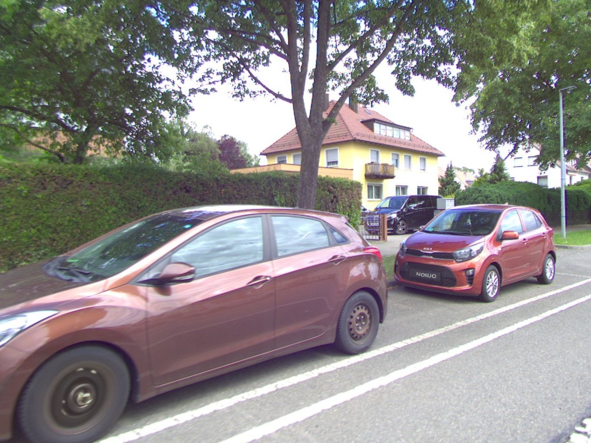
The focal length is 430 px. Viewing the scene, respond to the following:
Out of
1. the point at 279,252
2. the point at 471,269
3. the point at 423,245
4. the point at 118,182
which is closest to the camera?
the point at 279,252

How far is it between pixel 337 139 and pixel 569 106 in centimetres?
1827

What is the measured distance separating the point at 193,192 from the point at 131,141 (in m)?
3.28

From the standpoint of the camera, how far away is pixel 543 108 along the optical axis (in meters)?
22.5

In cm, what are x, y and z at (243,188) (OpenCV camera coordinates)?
(-135, -82, 1103)

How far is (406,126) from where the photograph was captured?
139 feet

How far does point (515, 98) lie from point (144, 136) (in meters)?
19.1

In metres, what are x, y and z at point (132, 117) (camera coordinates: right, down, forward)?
(-3.99, -2.46, 10.39)

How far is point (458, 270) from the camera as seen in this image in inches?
262

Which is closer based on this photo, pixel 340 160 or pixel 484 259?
pixel 484 259

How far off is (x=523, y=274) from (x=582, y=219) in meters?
25.3

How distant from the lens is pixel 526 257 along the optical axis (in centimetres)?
753

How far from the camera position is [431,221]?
8.12 m

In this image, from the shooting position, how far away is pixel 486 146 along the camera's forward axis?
25901mm

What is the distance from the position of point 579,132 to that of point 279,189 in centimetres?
1603

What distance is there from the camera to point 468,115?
988 inches

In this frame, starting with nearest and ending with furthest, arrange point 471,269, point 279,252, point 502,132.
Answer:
point 279,252
point 471,269
point 502,132

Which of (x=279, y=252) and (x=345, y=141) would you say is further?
(x=345, y=141)

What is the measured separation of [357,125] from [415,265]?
32.0 meters

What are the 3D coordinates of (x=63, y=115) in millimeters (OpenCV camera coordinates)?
(-5426, -2389, 9884)

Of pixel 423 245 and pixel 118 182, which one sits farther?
pixel 118 182

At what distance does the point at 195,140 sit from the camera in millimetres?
41522

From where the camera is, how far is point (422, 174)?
42.9 metres
